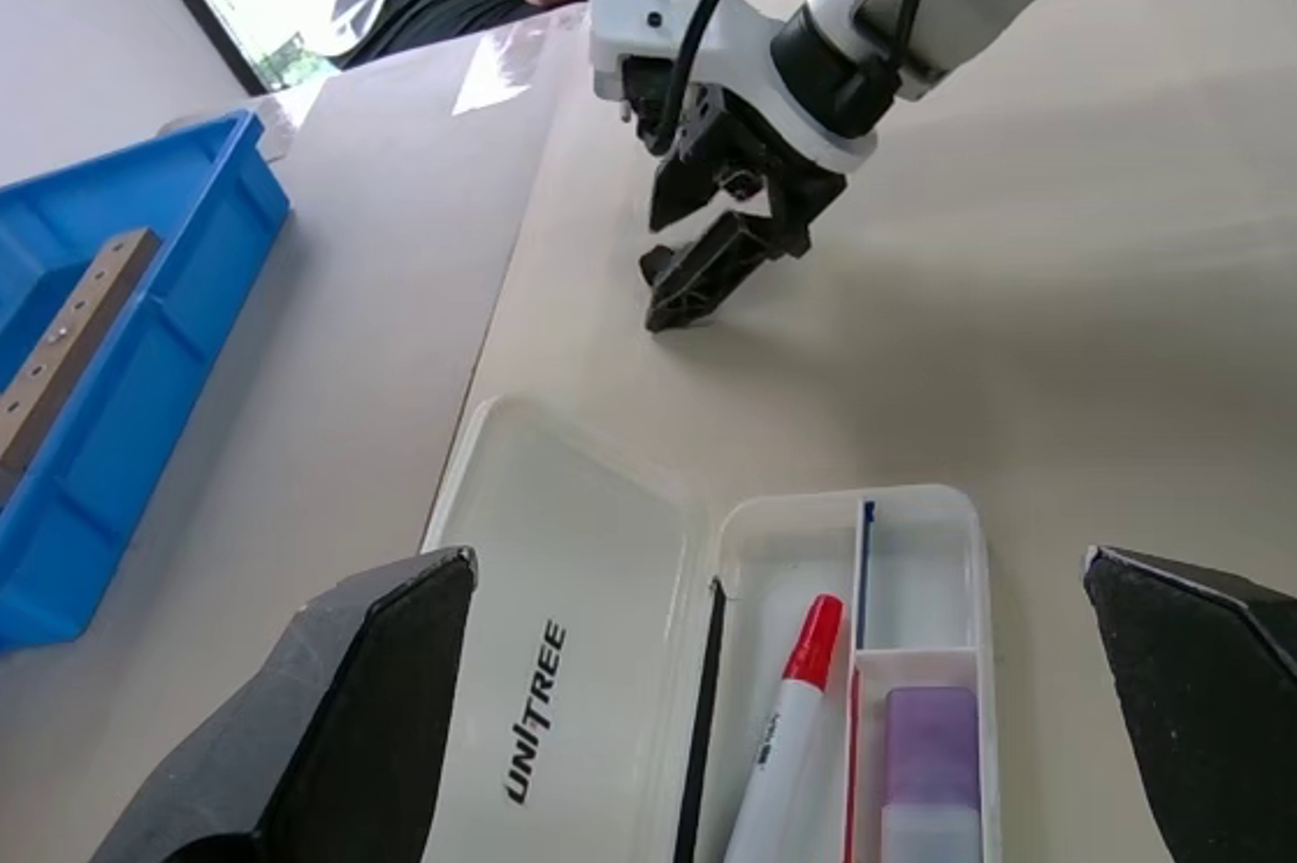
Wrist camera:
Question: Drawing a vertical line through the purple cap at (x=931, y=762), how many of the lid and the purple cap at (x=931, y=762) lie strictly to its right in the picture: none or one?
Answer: None.

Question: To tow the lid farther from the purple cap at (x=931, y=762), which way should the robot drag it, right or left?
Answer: Left.

